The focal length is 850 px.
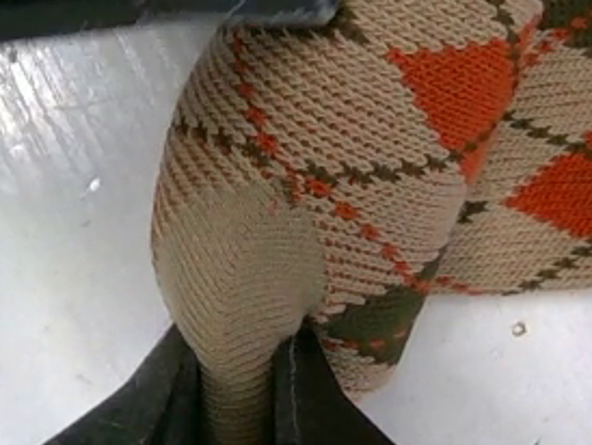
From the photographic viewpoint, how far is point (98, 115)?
6.34 inches

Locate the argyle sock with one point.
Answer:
(517, 85)

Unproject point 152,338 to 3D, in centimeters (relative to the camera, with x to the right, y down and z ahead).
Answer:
(-2.9, 2.3, 16.9)

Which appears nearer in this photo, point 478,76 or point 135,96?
point 478,76

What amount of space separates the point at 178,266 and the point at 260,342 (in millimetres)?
16

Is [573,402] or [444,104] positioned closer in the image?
[444,104]

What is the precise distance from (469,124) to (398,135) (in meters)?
0.011

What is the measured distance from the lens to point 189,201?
12.2 centimetres

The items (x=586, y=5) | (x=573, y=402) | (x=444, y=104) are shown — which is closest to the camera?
(x=444, y=104)

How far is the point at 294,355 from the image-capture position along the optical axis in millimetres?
120

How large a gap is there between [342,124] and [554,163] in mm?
54

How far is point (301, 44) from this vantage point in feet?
0.376

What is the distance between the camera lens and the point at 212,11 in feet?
0.300

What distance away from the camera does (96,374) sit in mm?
170

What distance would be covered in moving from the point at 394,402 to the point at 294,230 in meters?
0.065

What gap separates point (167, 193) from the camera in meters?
0.125

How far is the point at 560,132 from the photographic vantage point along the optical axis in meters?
0.151

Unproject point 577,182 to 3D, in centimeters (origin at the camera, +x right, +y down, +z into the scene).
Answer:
(5.0, -0.7, 15.3)
